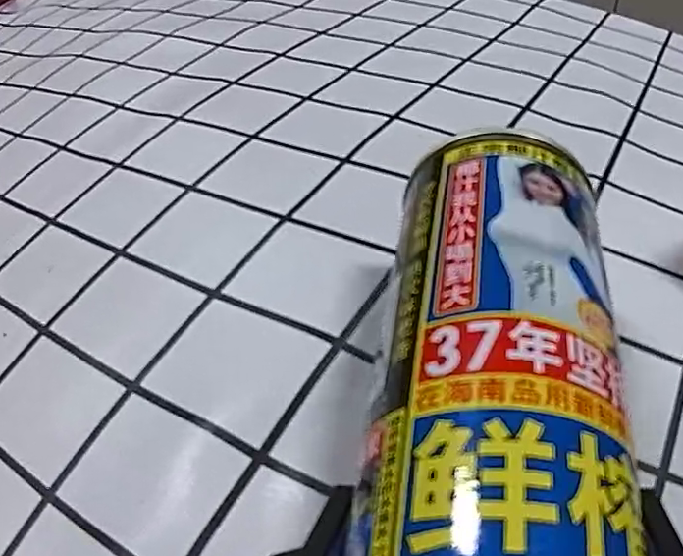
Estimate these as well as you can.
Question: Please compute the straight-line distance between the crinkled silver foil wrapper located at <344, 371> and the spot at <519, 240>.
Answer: I can't tell, because I don't see any crinkled silver foil wrapper.

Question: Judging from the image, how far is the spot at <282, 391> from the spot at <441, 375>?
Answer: The Euclidean distance from the spot at <282, 391> to the spot at <441, 375> measures 0.069 m.

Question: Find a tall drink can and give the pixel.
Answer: <515, 426>

